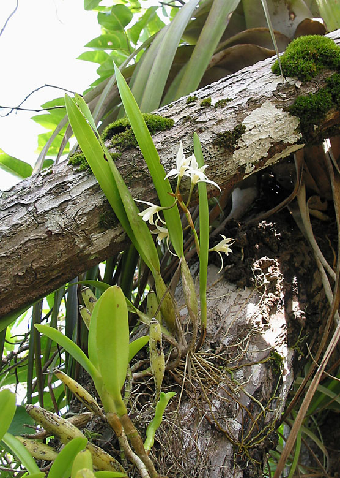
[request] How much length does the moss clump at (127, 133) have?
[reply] Tip to tip, the moss clump at (127, 133) measures about 7.9 cm.
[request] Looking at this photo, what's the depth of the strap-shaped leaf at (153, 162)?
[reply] The depth of the strap-shaped leaf at (153, 162) is 49.4 cm.
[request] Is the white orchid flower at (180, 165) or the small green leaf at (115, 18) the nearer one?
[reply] In the comparison between the white orchid flower at (180, 165) and the small green leaf at (115, 18), the closer to the camera is the white orchid flower.
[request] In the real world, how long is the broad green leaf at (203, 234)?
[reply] The maximum extent of the broad green leaf at (203, 234) is roughly 19.5 cm.
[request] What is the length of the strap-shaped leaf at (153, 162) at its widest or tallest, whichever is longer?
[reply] The maximum extent of the strap-shaped leaf at (153, 162) is roughly 19.9 cm.
